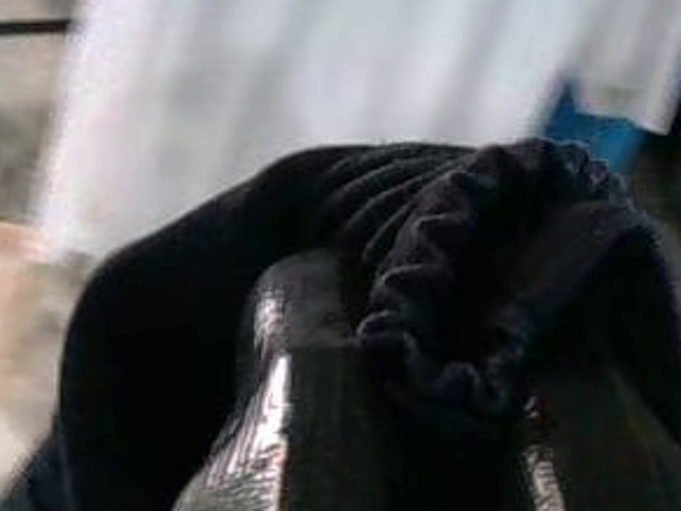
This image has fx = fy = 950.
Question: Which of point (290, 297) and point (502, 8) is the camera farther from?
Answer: point (502, 8)

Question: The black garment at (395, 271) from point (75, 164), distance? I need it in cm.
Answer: 75.2

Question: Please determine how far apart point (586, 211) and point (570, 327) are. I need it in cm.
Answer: 1.0

